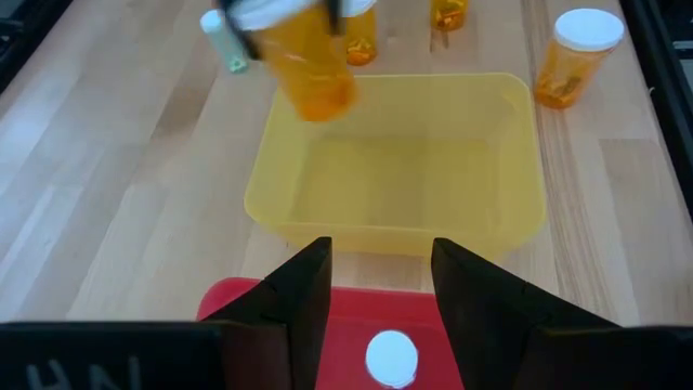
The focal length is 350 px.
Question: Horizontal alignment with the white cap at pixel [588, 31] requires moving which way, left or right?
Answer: Hmm, right.

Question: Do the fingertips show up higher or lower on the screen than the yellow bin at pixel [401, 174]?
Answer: In the shot, the fingertips appear lower than the yellow bin at pixel [401, 174].

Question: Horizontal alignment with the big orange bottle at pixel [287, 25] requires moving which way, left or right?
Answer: Hmm, left.

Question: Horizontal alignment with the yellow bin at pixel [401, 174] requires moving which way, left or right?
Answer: Hmm, right.

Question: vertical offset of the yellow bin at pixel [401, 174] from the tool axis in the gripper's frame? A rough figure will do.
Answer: The TCP, moving up or down in gripper coordinates to center on the yellow bin at pixel [401, 174], needs to go 3 cm down.

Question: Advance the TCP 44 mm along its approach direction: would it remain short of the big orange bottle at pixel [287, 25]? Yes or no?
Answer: Yes.

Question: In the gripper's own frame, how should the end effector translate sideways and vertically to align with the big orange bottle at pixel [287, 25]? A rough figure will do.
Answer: Move 4 cm to the left and 8 cm up.

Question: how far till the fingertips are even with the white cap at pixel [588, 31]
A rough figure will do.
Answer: Still 19 cm.

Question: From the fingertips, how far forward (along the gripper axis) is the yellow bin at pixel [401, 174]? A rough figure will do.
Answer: 19 cm along the approach axis.

